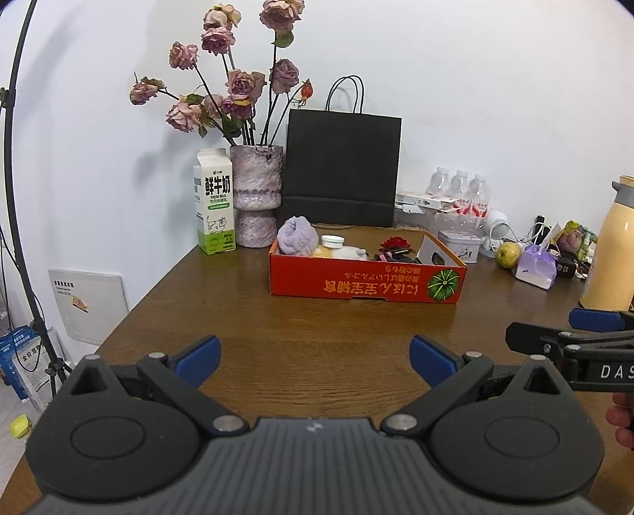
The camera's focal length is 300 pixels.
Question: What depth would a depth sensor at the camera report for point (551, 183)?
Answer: 72.7 cm

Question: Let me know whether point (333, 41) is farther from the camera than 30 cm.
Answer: yes

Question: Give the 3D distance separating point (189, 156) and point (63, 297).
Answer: 81.5 cm

